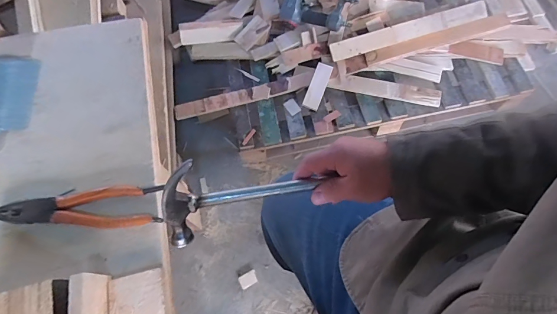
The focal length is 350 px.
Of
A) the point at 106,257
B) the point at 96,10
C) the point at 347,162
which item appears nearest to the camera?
the point at 347,162

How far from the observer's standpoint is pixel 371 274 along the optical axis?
46.2 cm

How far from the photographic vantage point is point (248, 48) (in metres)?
1.102

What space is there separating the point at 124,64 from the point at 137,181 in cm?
17.9

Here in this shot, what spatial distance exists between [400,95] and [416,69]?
115mm

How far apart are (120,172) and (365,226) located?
345 mm

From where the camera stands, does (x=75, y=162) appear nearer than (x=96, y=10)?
Yes

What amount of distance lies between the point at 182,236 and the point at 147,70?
0.275 m

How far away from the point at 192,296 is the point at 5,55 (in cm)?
72.5

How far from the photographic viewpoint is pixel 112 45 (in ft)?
1.733

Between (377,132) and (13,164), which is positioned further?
(377,132)

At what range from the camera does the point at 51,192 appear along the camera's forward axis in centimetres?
45.5

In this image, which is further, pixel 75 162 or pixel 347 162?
pixel 75 162

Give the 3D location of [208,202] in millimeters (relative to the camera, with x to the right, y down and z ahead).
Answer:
(-78, 51, 401)

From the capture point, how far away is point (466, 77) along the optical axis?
107.0 cm

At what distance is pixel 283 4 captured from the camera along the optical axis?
3.464 feet

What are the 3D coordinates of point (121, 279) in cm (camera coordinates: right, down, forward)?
(-17.3, 13.6, 40.4)

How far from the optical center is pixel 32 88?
0.511 m

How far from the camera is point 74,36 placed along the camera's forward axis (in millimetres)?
540

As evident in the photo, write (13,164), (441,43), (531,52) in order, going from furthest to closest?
(531,52) > (441,43) > (13,164)

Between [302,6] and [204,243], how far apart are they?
0.781m

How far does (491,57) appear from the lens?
107.3cm

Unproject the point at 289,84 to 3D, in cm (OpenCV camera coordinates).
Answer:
(3.5, -22.7, 107.4)
